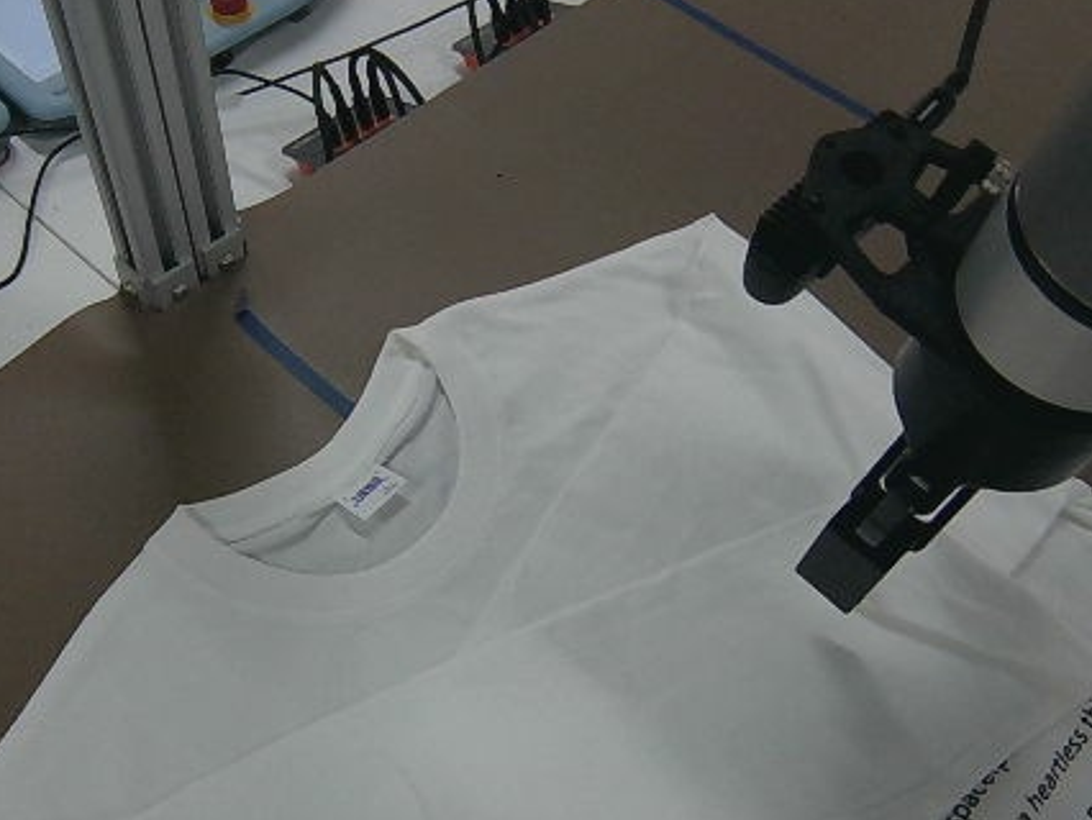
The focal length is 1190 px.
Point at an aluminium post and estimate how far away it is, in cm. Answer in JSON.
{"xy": [132, 67], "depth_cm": 54.2}
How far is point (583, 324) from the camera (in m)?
0.66
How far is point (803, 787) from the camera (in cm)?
50.9
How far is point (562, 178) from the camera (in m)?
0.72
